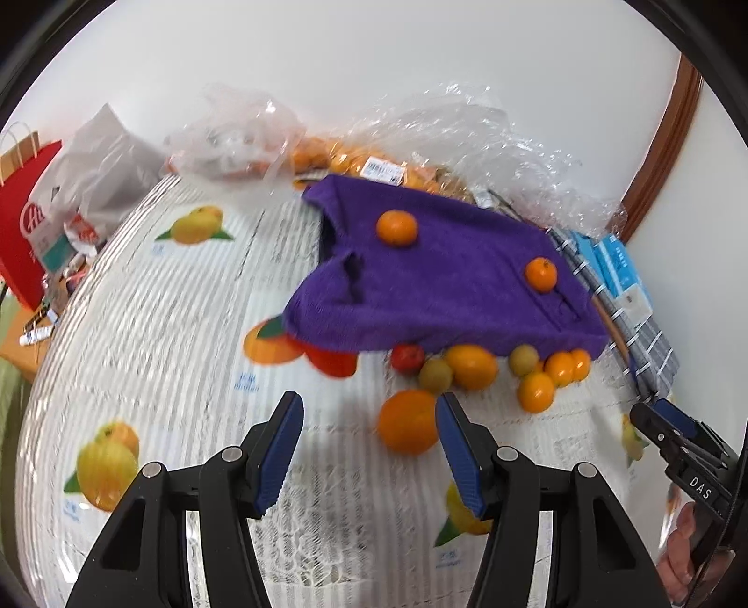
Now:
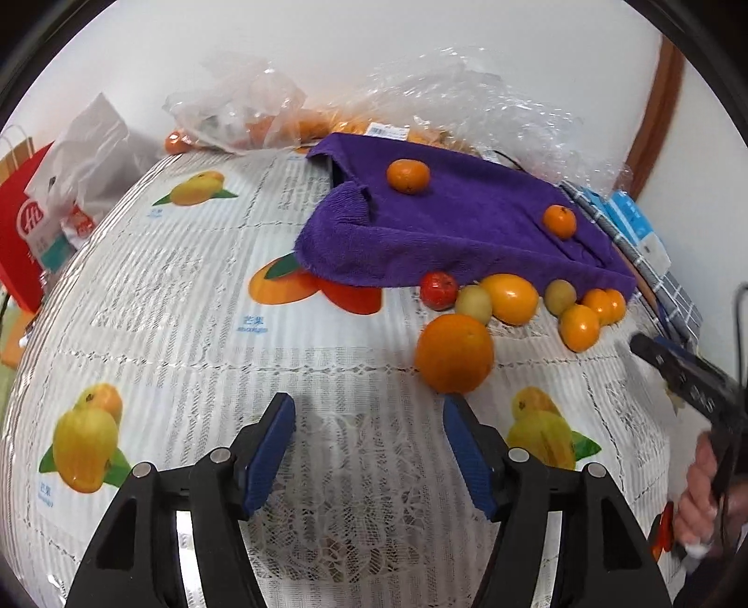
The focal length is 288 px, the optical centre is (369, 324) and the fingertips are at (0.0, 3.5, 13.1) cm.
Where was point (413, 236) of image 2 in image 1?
[387, 316]
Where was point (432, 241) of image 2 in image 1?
[403, 321]
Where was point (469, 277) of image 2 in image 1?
[437, 346]
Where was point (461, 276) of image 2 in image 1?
[430, 345]
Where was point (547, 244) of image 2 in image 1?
[525, 298]
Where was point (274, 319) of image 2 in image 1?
[265, 379]
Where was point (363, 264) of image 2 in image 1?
[342, 336]
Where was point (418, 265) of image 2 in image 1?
[391, 337]
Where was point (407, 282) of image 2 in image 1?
[380, 348]
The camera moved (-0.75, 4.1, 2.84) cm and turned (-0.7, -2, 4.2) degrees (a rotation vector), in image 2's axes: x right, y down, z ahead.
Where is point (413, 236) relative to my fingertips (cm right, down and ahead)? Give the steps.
Same point in image 1: (387, 316)
Lens distortion: small
Without the rotation = (387, 316) rotated by (0.7, 2, -4.2) degrees = (396, 311)
Shift in y = 311 - 236 = 75 px
Pixels from centre = 311 - 324 = -13 px
Depth = (focal length * move down - pixels from centre * move ahead) / shift = (288 * 4.1 - (-13) * 2.84) / 75 = (1180.8 - (-36.92)) / 75 = 1217.72 / 75 = 16.2 cm
Right of the camera: about 2.6 cm
Down from the camera: about -5.2 cm
Offset = (right, down, depth) - fingertips = (2.6, -5.2, 16.2) - (0.0, 3.5, 13.1) = (2.6, -8.7, 3.1) cm
Between the fingers? no
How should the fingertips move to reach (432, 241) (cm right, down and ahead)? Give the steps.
Same point in image 1: (403, 321)
Lens distortion: small
Without the rotation = (403, 321) rotated by (0.7, 2, -4.2) degrees = (413, 315)
Shift in y = 315 - 241 = 74 px
Pixels from centre = 315 - 324 = -9 px
Depth = (focal length * move down - pixels from centre * move ahead) / shift = (288 * 4.1 - (-9) * 2.84) / 74 = (1180.8 - (-25.56)) / 74 = 1206.36 / 74 = 16.3 cm
Right of the camera: about 3.8 cm
Down from the camera: about -4.9 cm
Offset = (right, down, depth) - fingertips = (3.8, -4.9, 16.3) - (0.0, 3.5, 13.1) = (3.8, -8.4, 3.2) cm
Between the fingers? no
